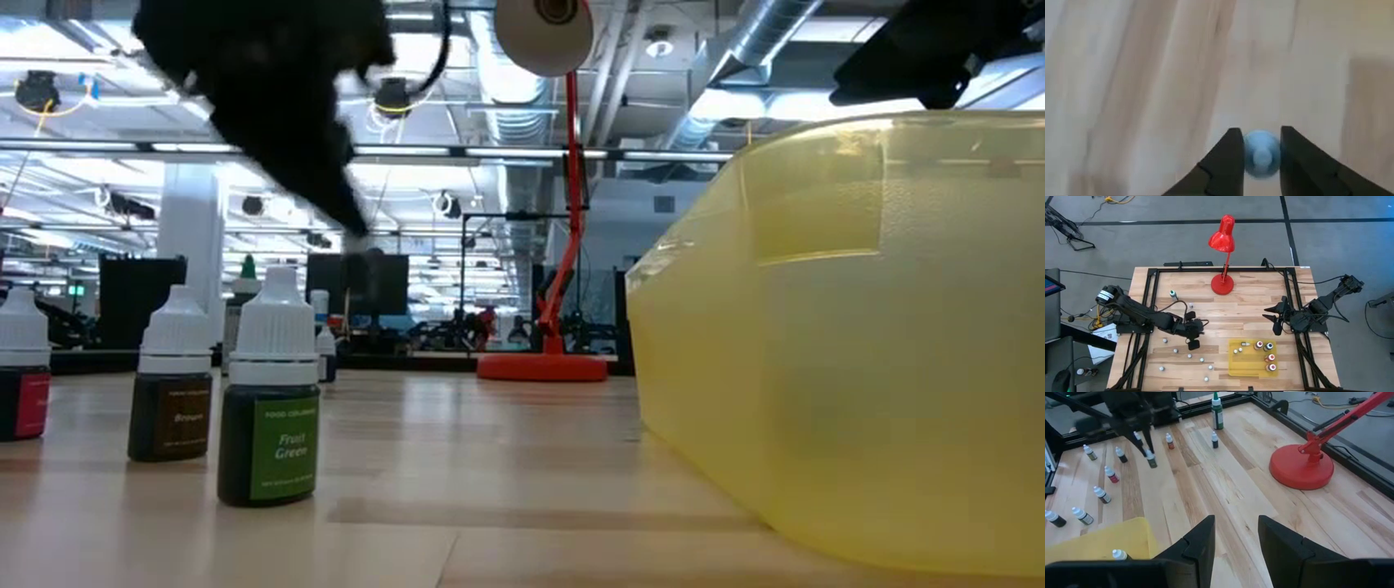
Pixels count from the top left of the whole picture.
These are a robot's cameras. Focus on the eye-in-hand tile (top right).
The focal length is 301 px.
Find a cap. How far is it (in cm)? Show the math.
Pixel: (1261, 151)
Edges: (1261, 130), (1263, 177)
Size in the image = √((1263 - 1261)² + (177 - 130)²) = 47 px
True size ≈ 1.6 cm
Depth = focal length × true size / size in the image = 301 × 1.6 / 47 = 10.2 cm
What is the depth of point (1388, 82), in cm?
21.0
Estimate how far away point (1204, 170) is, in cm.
7.2
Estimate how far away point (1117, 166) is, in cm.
19.5
